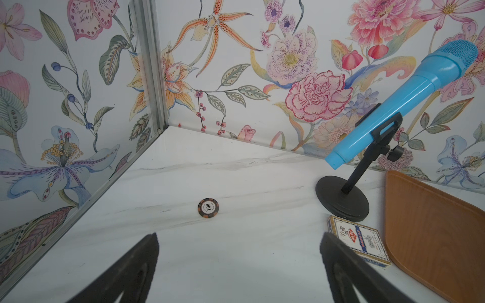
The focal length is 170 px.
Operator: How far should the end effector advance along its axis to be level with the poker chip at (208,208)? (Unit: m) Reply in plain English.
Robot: Measured along the approach axis, the fingertips are short of the poker chip at (208,208) by 0.178 m.
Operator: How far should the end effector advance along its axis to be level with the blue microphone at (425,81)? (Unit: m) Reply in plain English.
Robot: Measured along the approach axis, the fingertips are short of the blue microphone at (425,81) by 0.193 m.
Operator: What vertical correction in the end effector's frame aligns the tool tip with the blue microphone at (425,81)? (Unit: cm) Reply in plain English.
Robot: The up/down offset of the blue microphone at (425,81) from the tool axis, in the gripper's frame, is 5.8 cm up.
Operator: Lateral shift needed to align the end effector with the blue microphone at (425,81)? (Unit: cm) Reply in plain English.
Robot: The lateral shift required before the jaws line up with the blue microphone at (425,81) is 26.4 cm to the right.
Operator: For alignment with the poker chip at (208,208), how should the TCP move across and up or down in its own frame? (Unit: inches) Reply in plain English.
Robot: Aligning the claw with the poker chip at (208,208) in the end effector's frame takes 2.4 in to the left and 6.1 in down.
